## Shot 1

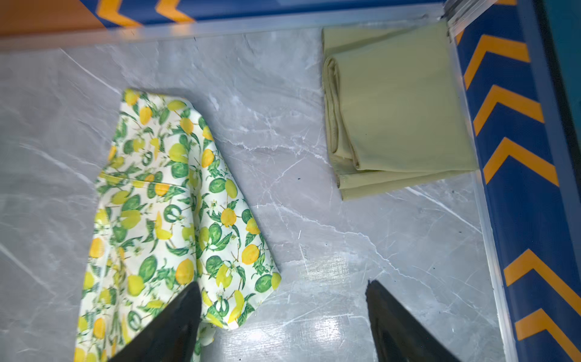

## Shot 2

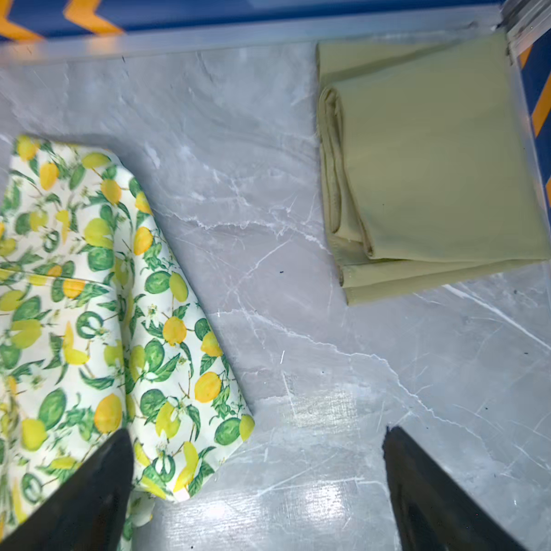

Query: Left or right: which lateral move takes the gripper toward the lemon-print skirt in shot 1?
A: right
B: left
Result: B
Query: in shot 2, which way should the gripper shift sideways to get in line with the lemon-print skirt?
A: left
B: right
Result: A
